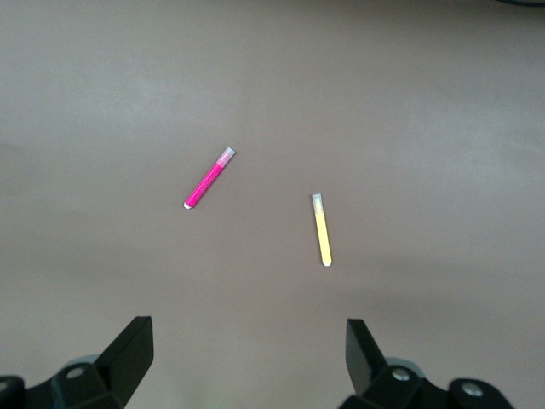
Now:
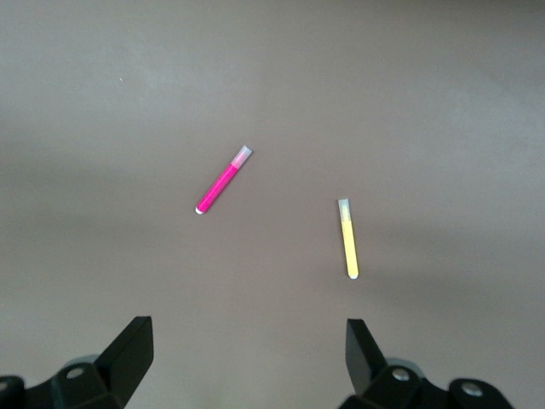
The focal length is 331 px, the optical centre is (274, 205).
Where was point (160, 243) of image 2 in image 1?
[151, 236]
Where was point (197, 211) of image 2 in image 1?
[186, 206]
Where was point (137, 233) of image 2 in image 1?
[129, 228]
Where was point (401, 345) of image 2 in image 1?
[372, 328]
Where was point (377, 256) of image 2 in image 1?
[348, 246]
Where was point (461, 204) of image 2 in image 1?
[419, 197]
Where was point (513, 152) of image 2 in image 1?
[460, 152]
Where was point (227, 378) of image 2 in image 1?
[213, 366]
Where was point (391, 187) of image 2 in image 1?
[358, 182]
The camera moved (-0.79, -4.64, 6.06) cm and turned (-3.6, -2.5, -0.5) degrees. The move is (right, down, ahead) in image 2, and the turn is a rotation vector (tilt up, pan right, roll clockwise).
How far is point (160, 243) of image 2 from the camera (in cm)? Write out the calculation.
In image 1: (151, 236)
Lens distortion: small
Corrected for the turn = (151, 236) rotated by (3.6, 2.5, 0.5) degrees = (167, 214)
Disparity in y = 214 - 243 = -29 px
Pixels from centre = 214 - 205 = 9 px
Depth = (focal length × move down - pixels from centre × move ahead) / disparity = (331 × (-4.64) - 9 × 6.06) / (-29) = (-1535.84 - 54.54) / (-29) = -1590.38 / (-29) = 54.8 cm
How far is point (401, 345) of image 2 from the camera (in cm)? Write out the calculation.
In image 1: (372, 328)
Lens distortion: small
Corrected for the turn = (372, 328) rotated by (3.6, 2.5, 0.5) degrees = (385, 307)
Disparity in y = 307 - 345 = -38 px
Pixels from centre = 307 - 205 = 102 px
Depth = (focal length × move down - pixels from centre × move ahead) / disparity = (331 × (-4.64) - 102 × 6.06) / (-38) = (-1535.84 - 618.12) / (-38) = -2153.96 / (-38) = 56.7 cm
